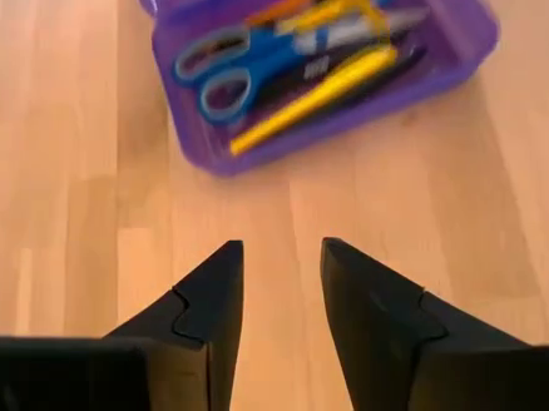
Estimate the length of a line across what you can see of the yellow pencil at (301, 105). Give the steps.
Actual span ≈ 13.8 cm
Opposite edges: (230, 150), (393, 48)
Span in pixels = √((393 - 230)² + (150 - 48)²) = 192 px
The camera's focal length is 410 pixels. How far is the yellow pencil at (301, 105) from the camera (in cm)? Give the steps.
Distance from the camera = focal length × actual span / span in pixels = 410 × 13.8 / 192 = 29.5 cm
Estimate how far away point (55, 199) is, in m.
0.35
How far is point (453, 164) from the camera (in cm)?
27.3
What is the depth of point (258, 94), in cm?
30.6
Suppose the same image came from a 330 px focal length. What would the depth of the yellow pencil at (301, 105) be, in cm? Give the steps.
Distance from the camera = focal length × actual span / span in pixels = 330 × 13.8 / 192 = 23.7 cm
